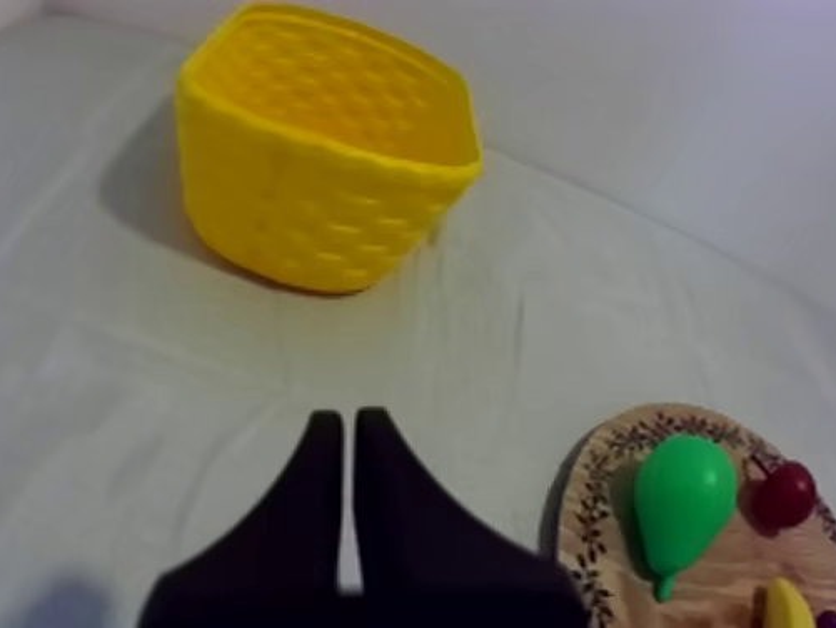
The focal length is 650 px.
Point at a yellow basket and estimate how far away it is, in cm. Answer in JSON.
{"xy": [331, 201], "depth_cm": 36.3}
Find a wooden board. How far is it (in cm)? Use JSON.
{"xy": [613, 461], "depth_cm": 38.5}
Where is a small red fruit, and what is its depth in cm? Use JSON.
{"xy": [785, 495], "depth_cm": 36.1}
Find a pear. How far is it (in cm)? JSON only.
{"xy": [681, 503], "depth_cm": 32.3}
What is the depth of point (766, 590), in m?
0.332
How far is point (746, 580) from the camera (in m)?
0.337
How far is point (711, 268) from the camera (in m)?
0.658
